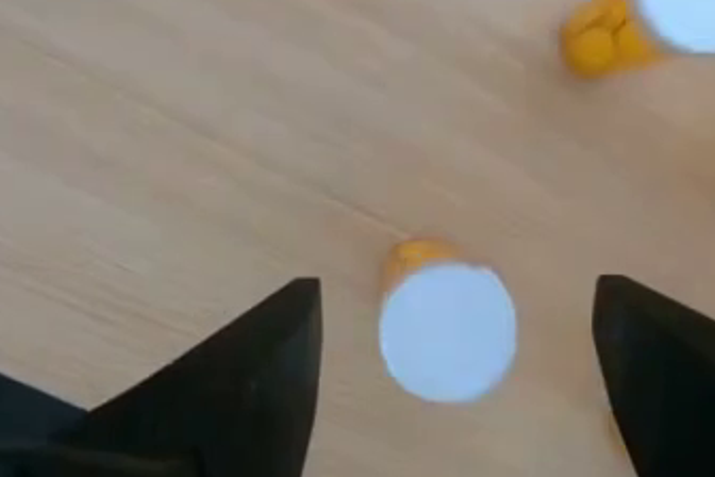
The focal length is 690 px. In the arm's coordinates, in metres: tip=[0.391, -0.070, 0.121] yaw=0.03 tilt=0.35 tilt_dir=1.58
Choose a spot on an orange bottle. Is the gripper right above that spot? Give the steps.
Orange bottle: pixel (447, 326)
Going straight down, the gripper lands at: (448, 282)
Gap right in the picture: about 0.000 m
Gap up in the picture: about -0.008 m
Picture right, in the arm's axes = (cos(yaw), sin(yaw)) = (cos(0.03), sin(0.03)) = (1.000, 0.030)
Picture up, in the arm's axes = (-sin(yaw), cos(yaw)) = (-0.030, 1.000)
Move = gap right * picture right + gap up * picture up = 0.000 * (1.000, 0.030) + (-0.008) * (-0.030, 1.000) = (0.000, -0.008) m
Target = tip + move = (0.391, -0.070) + (0.000, -0.008) = (0.391, -0.078) m
Distance to move = sqrt(0.000^2 + (-0.008)^2) = 0.008 m
Lined up (within 0.02 m)? 0.008 < 0.02, so yes
